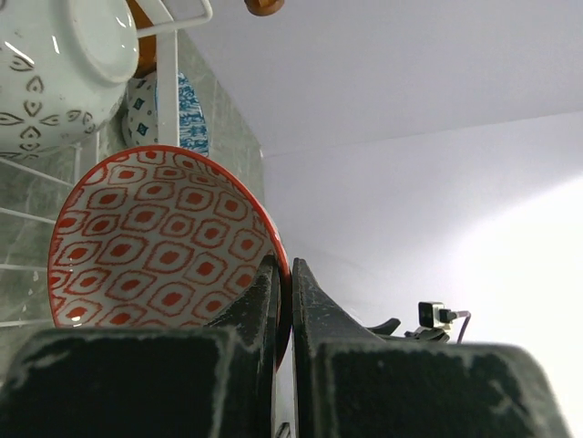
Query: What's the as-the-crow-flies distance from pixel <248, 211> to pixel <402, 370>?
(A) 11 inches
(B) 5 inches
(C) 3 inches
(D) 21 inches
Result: B
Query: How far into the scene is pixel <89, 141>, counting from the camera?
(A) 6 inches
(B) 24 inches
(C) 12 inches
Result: C
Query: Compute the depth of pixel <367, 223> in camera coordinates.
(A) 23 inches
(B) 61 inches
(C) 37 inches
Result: C
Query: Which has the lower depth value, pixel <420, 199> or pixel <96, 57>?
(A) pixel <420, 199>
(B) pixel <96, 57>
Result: B
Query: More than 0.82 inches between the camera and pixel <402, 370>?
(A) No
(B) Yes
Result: B
